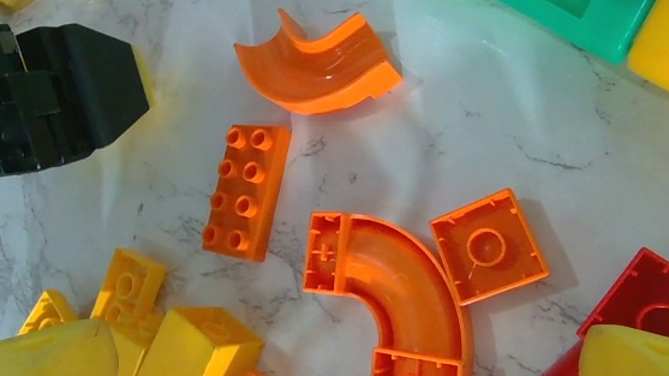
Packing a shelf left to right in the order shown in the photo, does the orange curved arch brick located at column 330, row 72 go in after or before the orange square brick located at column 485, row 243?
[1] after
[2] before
[2] before
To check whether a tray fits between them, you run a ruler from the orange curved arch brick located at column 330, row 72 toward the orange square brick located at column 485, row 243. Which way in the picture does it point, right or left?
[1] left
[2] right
[2] right
